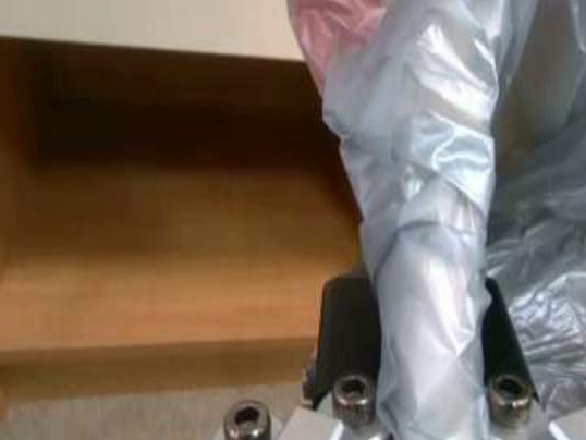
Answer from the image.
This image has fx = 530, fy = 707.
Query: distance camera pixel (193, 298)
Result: 0.500 m
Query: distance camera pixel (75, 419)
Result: 0.486 m
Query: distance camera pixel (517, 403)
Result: 0.094 m
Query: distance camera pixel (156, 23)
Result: 0.327 m
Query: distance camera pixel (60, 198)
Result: 0.553 m
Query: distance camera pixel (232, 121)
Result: 0.676 m
